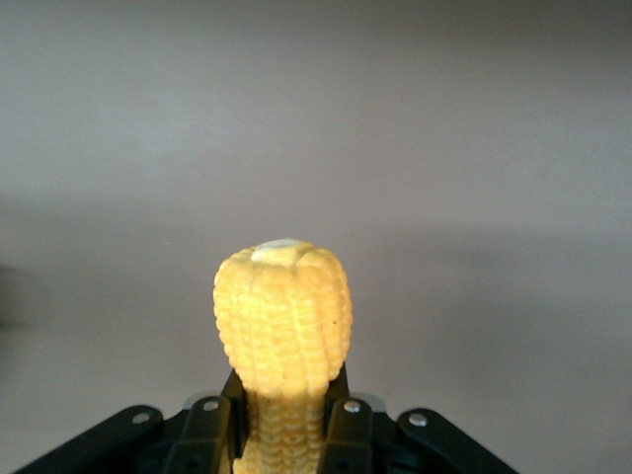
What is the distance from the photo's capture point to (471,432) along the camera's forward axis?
40.1 cm

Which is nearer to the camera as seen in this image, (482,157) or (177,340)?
(482,157)

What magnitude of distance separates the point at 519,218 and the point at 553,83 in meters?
0.12

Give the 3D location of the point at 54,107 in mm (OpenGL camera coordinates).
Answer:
(-257, 128, -368)

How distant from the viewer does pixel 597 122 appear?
1.131 ft

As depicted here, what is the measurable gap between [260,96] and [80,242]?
23.7 centimetres

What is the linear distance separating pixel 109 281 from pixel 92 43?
0.23 meters

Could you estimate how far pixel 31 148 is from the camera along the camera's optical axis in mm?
376

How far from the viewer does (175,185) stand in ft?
1.23

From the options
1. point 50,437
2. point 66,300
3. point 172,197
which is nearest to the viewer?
point 172,197

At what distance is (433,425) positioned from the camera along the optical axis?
0.11m

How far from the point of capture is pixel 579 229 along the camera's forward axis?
361 mm

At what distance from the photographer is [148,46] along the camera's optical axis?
355 mm

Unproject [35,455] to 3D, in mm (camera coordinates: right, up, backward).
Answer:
(-324, -248, -434)

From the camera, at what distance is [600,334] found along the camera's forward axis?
14.83 inches

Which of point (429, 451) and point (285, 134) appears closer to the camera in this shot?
point (429, 451)

